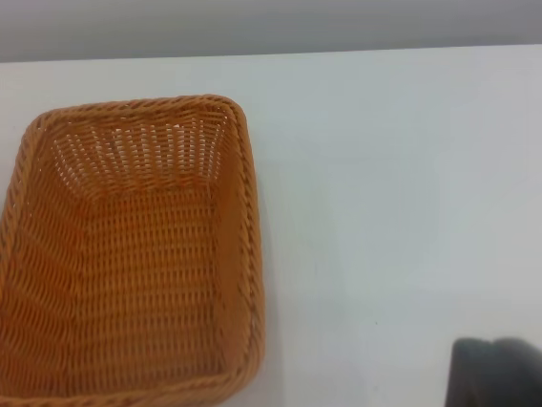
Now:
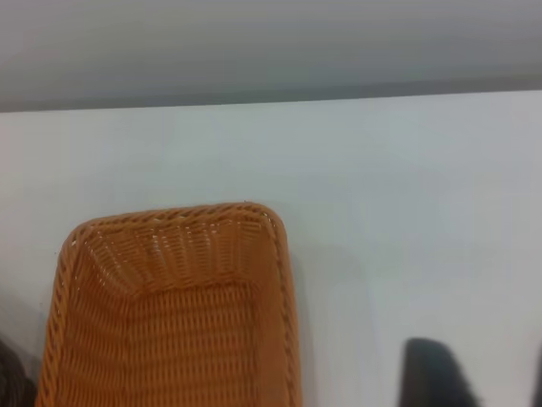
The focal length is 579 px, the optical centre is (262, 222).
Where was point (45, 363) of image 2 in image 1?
[4, 218]
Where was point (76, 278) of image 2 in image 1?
[39, 156]
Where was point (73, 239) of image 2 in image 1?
[38, 125]
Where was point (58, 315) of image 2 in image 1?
[20, 184]
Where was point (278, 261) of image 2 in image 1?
[236, 138]
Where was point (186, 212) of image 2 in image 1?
[150, 103]
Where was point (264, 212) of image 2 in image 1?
[226, 101]
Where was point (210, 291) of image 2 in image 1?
[170, 193]
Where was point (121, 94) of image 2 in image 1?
[85, 46]
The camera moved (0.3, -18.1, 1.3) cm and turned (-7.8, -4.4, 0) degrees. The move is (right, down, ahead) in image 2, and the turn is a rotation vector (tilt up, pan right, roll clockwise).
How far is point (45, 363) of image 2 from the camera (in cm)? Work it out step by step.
In image 1: (4, 218)
Lens distortion: small
Without the rotation = (4, 218) rotated by (7.8, 4.4, 0) degrees = (53, 140)
Parallax in y = 140 - 363 = -223 px
Pixels from centre = 140 - 222 = -82 px
Depth = (focal length × move down - pixels from centre × move ahead) / parallax = (579 × (-18.1) - (-82) × 1.3) / (-223) = (-10479.9 - (-106.6)) / (-223) = -10373.3 / (-223) = 46.5 cm
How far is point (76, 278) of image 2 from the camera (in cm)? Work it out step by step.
In image 1: (39, 156)
Lens distortion: small
Without the rotation = (39, 156) rotated by (7.8, 4.4, 0) degrees = (84, 77)
Parallax in y = 77 - 278 = -201 px
Pixels from centre = 77 - 222 = -145 px
Depth = (focal length × move down - pixels from centre × move ahead) / parallax = (579 × (-18.1) - (-145) × 1.3) / (-201) = (-10479.9 - (-188.5)) / (-201) = -10291.4 / (-201) = 51.2 cm
